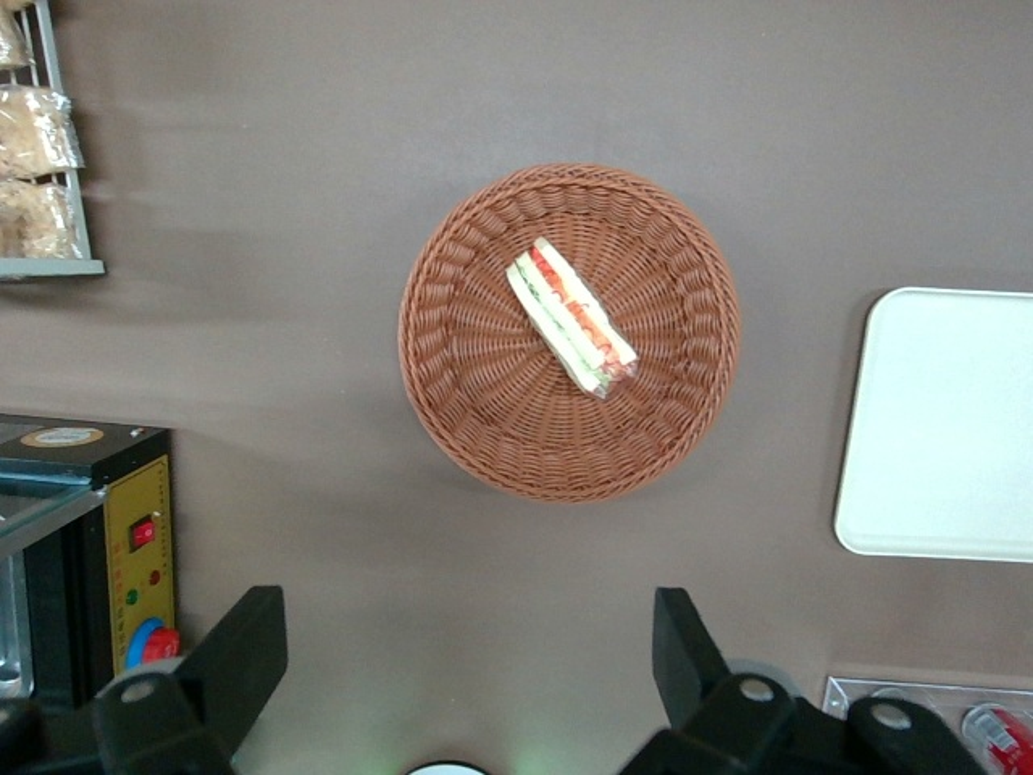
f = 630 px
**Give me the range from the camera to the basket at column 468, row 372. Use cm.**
59.0 cm

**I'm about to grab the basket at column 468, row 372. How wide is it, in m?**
0.290 m

